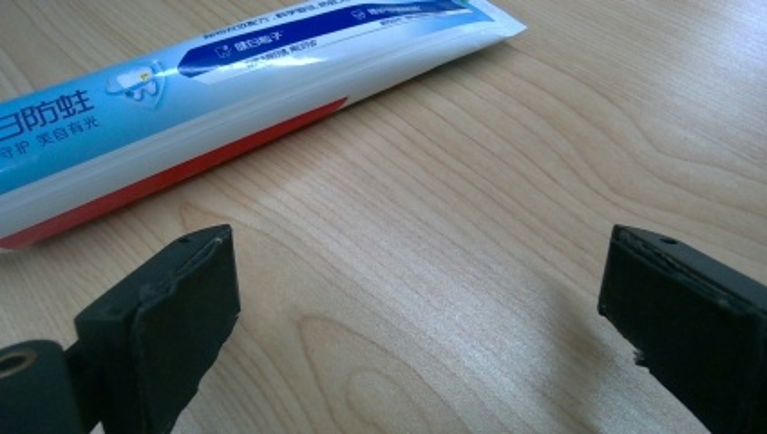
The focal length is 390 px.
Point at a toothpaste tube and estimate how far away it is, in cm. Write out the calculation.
Position in the image: (181, 100)
Edges: (218, 29), (264, 143)
Span in pixels = √((264 − 218)² + (143 − 29)²) = 123 px
Physical span ≈ 3.7 cm
Distance from the camera = focal length × physical span / span in pixels = 390 × 3.7 / 123 = 11.7 cm
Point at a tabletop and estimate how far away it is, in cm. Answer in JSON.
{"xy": [543, 163], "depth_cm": 13.2}
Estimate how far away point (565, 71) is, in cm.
15.3
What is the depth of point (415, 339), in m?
0.106
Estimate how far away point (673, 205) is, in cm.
12.2
